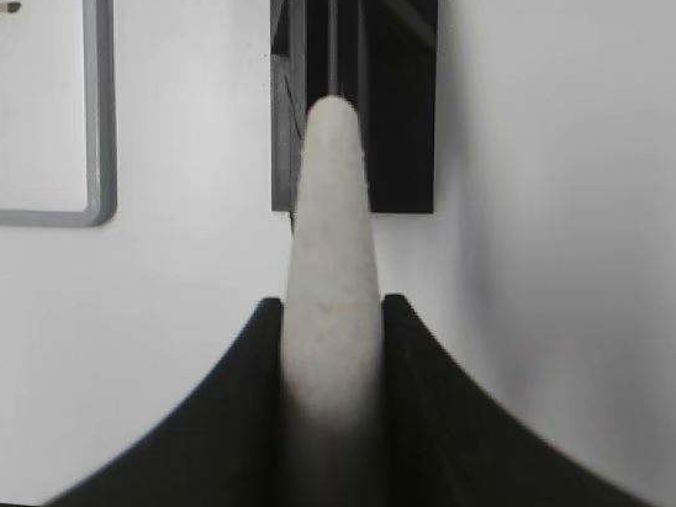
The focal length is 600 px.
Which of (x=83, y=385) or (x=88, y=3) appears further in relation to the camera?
(x=83, y=385)

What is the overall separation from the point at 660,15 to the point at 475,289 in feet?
0.496

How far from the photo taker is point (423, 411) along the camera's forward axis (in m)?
0.080

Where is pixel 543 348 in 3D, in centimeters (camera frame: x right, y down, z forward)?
(10.1, 4.7, 30.3)

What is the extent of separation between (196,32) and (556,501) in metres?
0.275

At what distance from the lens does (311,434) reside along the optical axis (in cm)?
9.0

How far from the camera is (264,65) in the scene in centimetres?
28.6

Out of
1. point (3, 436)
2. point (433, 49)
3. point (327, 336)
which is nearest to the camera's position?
point (327, 336)

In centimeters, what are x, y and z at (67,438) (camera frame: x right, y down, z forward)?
(-14.3, 9.8, 33.1)

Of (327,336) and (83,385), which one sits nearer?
(327,336)

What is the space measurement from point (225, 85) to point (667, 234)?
0.223m

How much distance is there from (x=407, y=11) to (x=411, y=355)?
0.172m

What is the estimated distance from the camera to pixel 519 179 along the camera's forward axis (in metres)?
0.289

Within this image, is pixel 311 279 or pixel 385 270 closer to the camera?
pixel 311 279

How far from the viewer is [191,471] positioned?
0.067 meters

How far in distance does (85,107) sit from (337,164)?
210 mm

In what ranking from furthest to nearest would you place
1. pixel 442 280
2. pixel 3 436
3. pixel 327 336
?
pixel 3 436
pixel 442 280
pixel 327 336

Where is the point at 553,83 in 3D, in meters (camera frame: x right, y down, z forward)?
(0.101, -0.080, 0.280)

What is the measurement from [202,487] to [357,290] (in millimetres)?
49

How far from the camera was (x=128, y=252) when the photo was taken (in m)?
0.309

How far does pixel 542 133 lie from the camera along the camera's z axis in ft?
0.933

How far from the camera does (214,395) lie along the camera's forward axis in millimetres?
84

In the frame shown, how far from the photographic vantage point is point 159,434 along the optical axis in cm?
7.5
